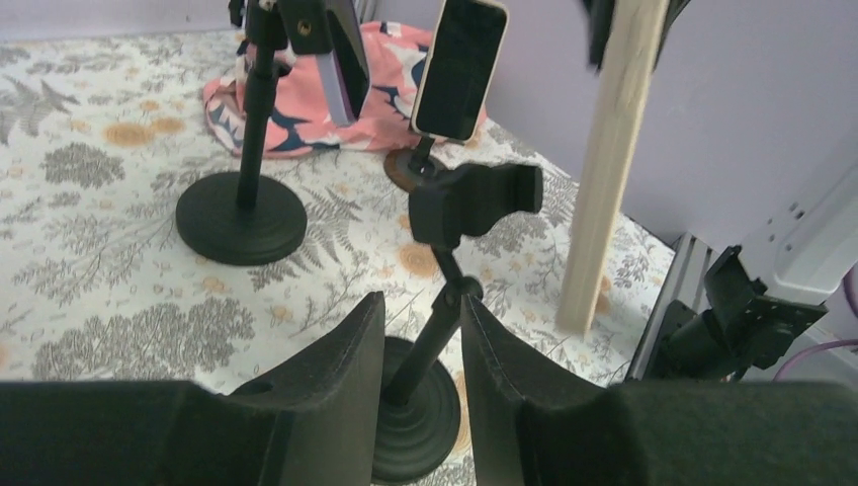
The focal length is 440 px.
What depth would a depth sensor at the camera report for the phone stand near x=240, y=212? (Unit: cm) Just the number. 38.5
Relative to my gripper, is the phone stand near x=240, y=212 on the left or the right? left
